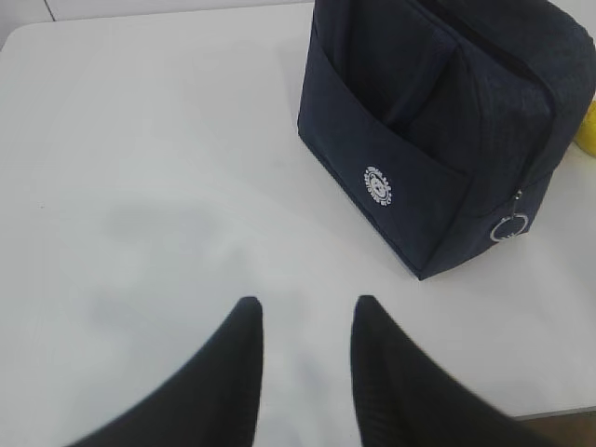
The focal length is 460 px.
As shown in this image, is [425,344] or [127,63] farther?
[127,63]

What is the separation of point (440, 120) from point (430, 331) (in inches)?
6.39

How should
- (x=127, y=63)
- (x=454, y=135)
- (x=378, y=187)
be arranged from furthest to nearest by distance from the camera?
(x=127, y=63), (x=378, y=187), (x=454, y=135)

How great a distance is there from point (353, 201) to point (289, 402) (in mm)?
186

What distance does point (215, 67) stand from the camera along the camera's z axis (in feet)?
1.823

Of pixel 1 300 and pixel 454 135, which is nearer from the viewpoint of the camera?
pixel 454 135

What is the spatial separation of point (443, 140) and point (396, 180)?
57 mm

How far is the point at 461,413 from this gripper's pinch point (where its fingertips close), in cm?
5.5

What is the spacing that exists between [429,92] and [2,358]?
0.358 metres

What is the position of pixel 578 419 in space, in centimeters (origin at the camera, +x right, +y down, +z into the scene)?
(19.2, 14.5, 31.6)

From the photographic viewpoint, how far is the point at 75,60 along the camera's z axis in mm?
564

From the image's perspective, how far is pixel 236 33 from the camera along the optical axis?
1.961ft

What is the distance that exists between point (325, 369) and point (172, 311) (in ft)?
0.418

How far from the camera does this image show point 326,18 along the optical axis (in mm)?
362

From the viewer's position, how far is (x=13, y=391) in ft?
1.074

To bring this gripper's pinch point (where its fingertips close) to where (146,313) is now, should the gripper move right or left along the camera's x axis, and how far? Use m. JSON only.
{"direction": "left", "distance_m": 0.122}

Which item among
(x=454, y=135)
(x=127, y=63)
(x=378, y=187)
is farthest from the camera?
(x=127, y=63)

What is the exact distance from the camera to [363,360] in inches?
3.95

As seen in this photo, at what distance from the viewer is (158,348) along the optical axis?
0.345 m

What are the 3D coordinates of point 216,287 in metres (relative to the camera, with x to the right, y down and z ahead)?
(-0.067, 0.065, 0.376)

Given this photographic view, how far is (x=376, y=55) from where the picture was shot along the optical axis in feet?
1.069

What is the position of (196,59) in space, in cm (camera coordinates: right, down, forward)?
(-12.5, -18.4, 56.6)

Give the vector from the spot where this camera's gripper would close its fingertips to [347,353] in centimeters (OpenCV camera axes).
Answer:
(3.4, 7.3, 22.2)

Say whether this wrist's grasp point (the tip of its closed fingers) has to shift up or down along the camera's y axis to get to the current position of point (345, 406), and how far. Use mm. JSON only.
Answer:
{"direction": "down", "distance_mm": 102}

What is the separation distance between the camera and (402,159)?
0.328 metres

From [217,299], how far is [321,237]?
104mm
